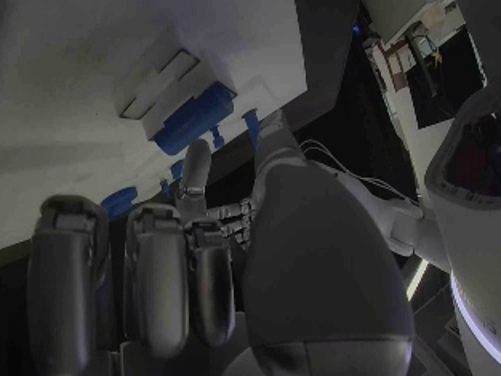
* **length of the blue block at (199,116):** 6 centimeters
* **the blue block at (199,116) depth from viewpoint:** 14 centimeters
